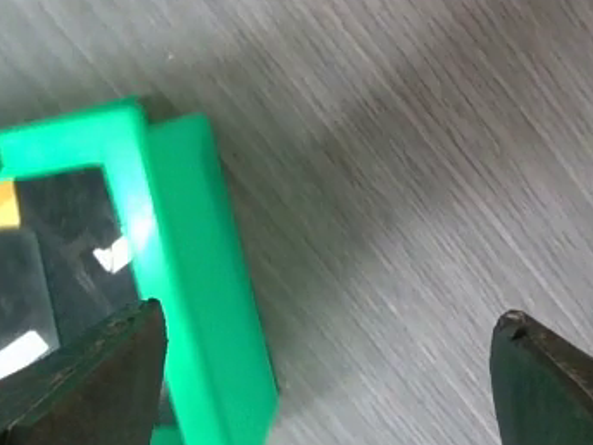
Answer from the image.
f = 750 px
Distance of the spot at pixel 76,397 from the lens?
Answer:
102 mm.
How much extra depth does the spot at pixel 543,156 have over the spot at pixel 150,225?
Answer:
56 mm.
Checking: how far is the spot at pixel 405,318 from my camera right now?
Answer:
240 mm.
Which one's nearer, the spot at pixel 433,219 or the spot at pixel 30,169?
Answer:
The spot at pixel 30,169.
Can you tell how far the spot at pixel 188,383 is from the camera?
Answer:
171 mm.
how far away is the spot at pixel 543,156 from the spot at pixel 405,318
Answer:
67 mm.
